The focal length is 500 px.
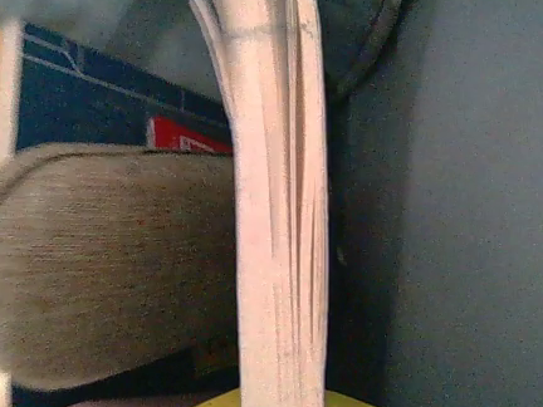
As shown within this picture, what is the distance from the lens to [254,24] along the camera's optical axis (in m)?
0.065

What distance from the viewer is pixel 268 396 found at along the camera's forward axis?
54 mm

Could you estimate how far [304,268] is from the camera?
60 mm

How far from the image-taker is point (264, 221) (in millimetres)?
60

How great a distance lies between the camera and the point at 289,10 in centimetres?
6.6

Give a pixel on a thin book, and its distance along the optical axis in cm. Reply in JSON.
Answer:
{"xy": [279, 221], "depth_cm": 6.0}

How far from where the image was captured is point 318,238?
6.1 centimetres

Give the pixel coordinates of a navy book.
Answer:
(83,75)

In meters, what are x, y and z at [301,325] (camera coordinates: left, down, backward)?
(-0.004, 0.014, -0.058)

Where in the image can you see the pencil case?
[102,264]

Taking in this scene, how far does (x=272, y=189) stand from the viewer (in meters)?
0.061

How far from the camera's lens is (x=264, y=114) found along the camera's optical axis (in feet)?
0.206
